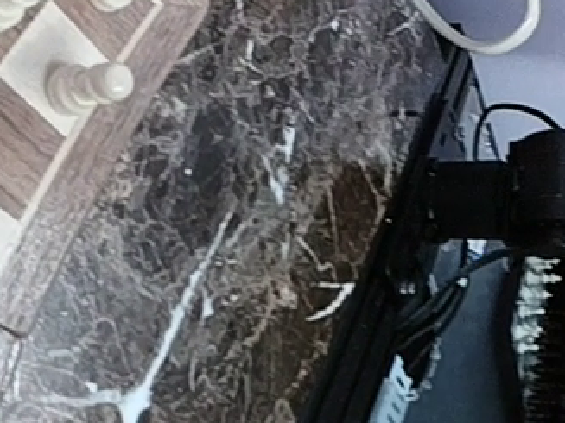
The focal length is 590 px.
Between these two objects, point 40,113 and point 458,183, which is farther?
point 458,183

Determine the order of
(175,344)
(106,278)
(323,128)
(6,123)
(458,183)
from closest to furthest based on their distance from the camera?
(6,123), (106,278), (175,344), (323,128), (458,183)

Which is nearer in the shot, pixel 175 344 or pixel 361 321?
pixel 175 344

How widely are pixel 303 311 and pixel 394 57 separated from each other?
0.217 m

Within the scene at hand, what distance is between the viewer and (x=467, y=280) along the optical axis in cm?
51.0

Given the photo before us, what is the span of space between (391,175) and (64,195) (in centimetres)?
29.0

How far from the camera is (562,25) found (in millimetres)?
525

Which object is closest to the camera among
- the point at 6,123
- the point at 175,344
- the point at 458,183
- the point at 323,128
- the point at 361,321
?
the point at 6,123

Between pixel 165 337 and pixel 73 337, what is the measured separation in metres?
0.047

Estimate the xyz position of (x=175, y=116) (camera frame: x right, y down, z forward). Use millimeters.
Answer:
(-46, -41, 249)

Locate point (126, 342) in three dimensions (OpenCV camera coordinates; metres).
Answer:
(-0.061, 0.050, 0.222)

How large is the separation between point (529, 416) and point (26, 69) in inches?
31.27

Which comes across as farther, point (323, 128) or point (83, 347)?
point (323, 128)

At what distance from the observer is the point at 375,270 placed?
0.396m

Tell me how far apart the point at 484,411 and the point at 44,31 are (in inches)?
24.08

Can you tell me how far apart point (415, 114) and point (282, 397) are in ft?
0.857

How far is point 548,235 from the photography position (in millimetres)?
371

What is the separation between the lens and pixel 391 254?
0.402m

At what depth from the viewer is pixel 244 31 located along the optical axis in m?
0.288

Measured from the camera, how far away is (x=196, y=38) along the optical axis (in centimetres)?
25.9

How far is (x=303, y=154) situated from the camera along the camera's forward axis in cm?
32.9

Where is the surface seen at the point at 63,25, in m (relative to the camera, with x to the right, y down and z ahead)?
(-0.067, -0.058, 0.168)

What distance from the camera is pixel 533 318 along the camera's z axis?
0.694 meters
